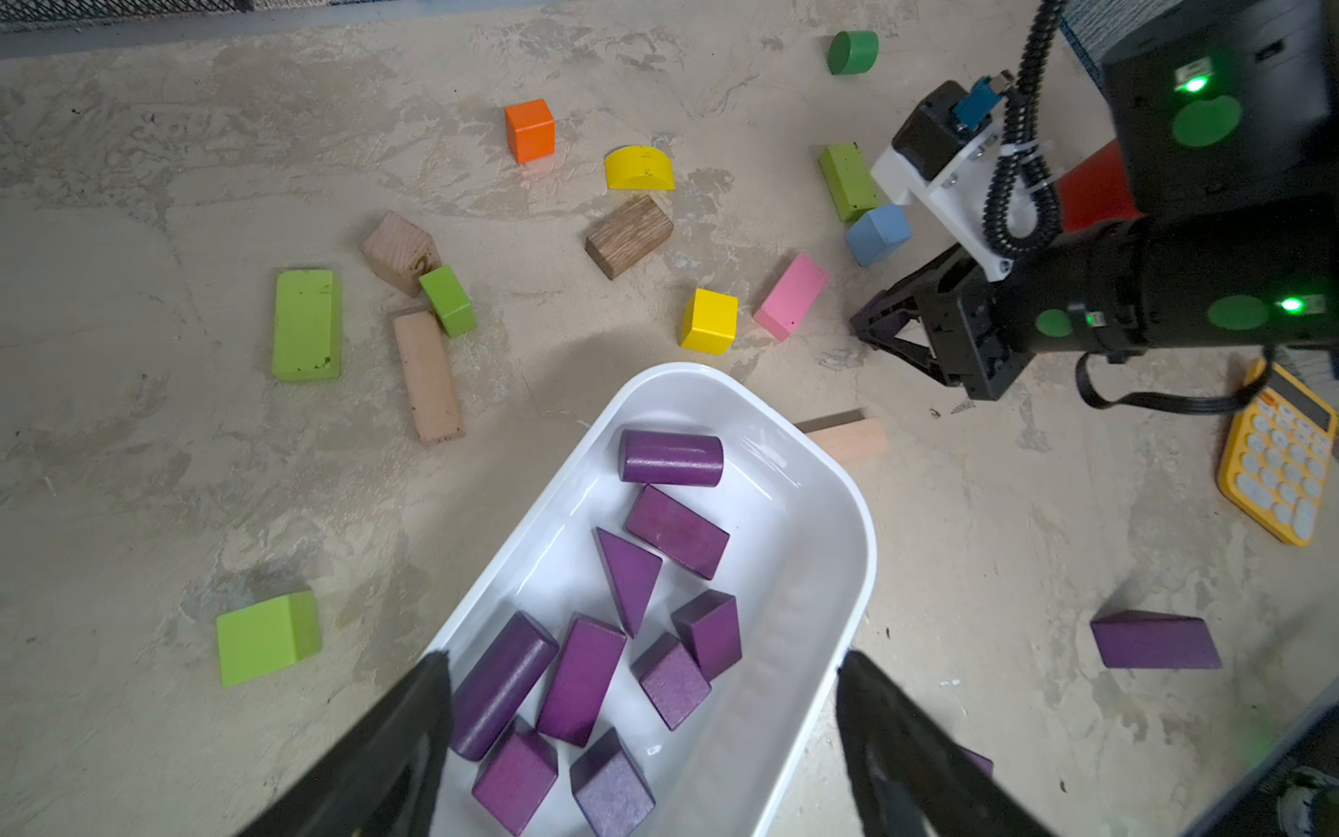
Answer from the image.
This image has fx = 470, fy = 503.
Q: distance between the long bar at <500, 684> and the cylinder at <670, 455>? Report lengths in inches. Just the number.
5.4

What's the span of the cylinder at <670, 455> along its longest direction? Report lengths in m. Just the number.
0.061

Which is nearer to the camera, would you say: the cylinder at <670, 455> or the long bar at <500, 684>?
long bar

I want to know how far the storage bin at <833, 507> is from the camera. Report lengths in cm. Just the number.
26.3

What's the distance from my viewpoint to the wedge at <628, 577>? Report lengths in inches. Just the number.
9.8

